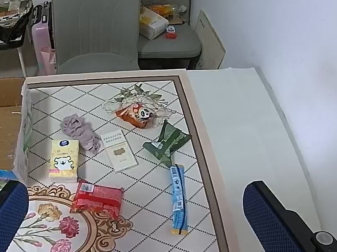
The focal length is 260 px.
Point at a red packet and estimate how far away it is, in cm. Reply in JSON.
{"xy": [97, 198], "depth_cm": 51.7}
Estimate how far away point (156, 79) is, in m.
0.770
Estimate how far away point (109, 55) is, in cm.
120.4
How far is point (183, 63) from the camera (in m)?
1.443
